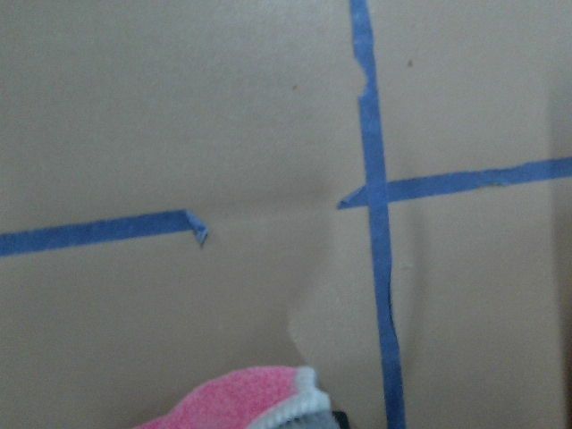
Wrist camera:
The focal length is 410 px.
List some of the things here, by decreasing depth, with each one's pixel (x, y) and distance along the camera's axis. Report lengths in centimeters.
1. blue tape strip: [559, 168], 22.0 cm
2. blue tape strip: [376, 191], 21.1 cm
3. blue tape strip: [170, 222], 20.1 cm

